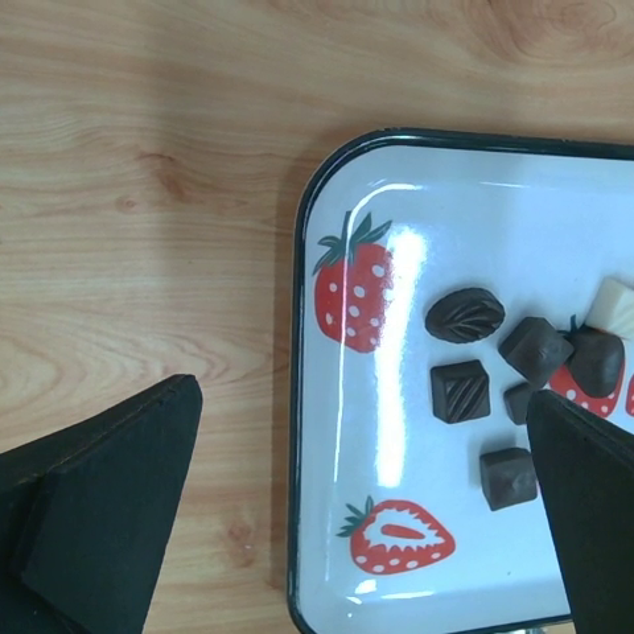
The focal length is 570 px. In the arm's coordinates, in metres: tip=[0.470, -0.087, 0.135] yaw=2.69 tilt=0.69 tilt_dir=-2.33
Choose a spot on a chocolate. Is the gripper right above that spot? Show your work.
Chocolate: pixel (464, 317)
Going straight down, the gripper lands at: (306, 311)
Error right in the picture ≈ 0.071 m
Error up in the picture ≈ -0.004 m
Picture right, in the arm's axes = (cos(yaw), sin(yaw)) = (cos(2.69), sin(2.69)) = (-0.900, 0.436)
Picture up, in the arm's axes = (-sin(yaw), cos(yaw)) = (-0.436, -0.900)
Move = error right × picture right + error up × picture up = 0.071 × (-0.900, 0.436) + (-0.004) × (-0.436, -0.900) = (-0.062, 0.035) m
New position = tip + move = (0.470, -0.087) + (-0.062, 0.035) = (0.408, -0.052) m
Length of the move = √((-0.062)² + 0.035²) = 0.071 m
Lined up (within 0.02 m)? 0.071 ≥ 0.02, so no
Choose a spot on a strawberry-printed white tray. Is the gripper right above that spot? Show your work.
Strawberry-printed white tray: pixel (441, 211)
Going straight down, the gripper lands at: (306, 311)
Error right in the picture ≈ 0.061 m
Error up in the picture ≈ 0.043 m
Picture right, in the arm's axes = (cos(yaw), sin(yaw)) = (cos(2.69), sin(2.69)) = (-0.900, 0.436)
Picture up, in the arm's axes = (-sin(yaw), cos(yaw)) = (-0.436, -0.900)
Move = error right × picture right + error up × picture up = 0.061 × (-0.900, 0.436) + 0.043 × (-0.436, -0.900) = (-0.074, -0.012) m
New position = tip + move = (0.470, -0.087) + (-0.074, -0.012) = (0.396, -0.099) m
Length of the move = √((-0.074)² + (-0.012)²) = 0.075 m
Lined up (within 0.02 m)? 0.075 ≥ 0.02, so no
